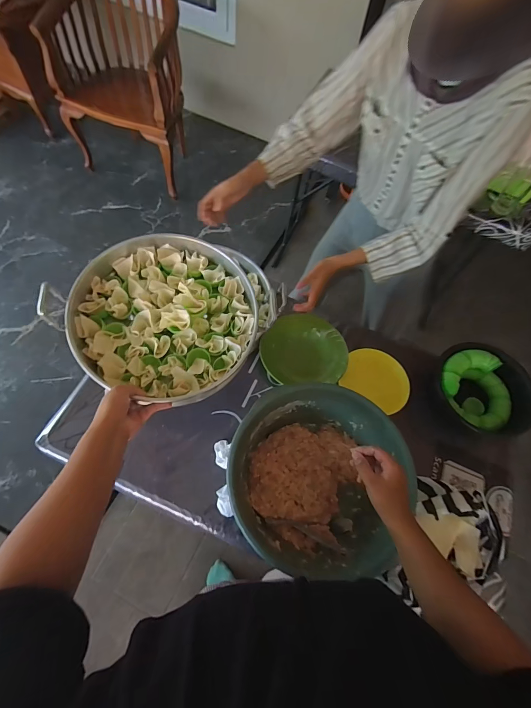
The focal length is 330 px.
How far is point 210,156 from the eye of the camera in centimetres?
230.6

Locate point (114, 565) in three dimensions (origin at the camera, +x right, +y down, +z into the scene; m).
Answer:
(-0.548, 0.767, 1.156)

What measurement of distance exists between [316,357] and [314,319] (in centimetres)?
10.8

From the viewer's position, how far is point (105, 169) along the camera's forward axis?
2.21 meters

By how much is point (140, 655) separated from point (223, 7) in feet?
9.36

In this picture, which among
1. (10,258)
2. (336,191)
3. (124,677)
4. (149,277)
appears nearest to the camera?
(124,677)

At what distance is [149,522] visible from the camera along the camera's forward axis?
1.25m

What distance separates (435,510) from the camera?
61.6 cm

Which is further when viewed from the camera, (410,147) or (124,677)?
(410,147)

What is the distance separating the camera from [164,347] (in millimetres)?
628

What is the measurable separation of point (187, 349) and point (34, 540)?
14.66 inches

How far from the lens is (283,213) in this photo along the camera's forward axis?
217.2 cm

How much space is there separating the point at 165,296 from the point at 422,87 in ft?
2.12

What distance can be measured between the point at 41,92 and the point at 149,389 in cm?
243.6

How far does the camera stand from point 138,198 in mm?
2054

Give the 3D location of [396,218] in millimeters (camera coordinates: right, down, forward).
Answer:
(326, -336, 839)

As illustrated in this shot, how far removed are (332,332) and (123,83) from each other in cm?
219.0

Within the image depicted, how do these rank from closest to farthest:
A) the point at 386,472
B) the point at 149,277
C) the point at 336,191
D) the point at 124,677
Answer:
1. the point at 124,677
2. the point at 386,472
3. the point at 149,277
4. the point at 336,191

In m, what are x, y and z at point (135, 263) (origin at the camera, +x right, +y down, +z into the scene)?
(-0.265, -0.183, 0.676)

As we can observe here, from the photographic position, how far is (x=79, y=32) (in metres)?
1.77

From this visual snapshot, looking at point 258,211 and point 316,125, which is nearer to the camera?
point 316,125

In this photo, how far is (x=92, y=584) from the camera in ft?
3.63

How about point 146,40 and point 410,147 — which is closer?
point 410,147
